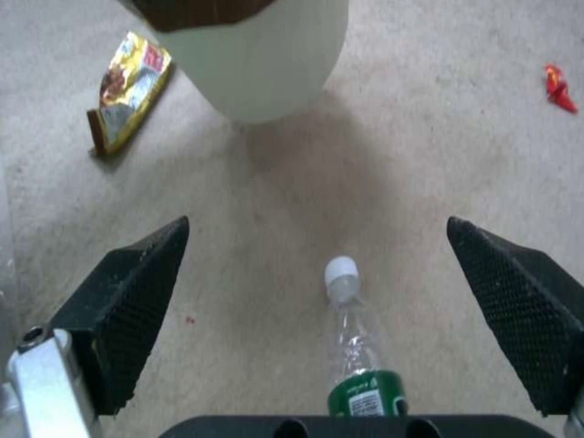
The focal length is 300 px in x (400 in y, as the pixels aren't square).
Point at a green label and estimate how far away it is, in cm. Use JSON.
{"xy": [374, 393], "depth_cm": 20.5}
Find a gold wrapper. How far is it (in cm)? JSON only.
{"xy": [139, 70], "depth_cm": 41.8}
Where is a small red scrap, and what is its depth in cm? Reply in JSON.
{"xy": [558, 96], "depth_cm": 42.7}
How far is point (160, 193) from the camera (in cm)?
33.4
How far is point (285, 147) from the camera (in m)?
0.374
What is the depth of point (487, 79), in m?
0.444
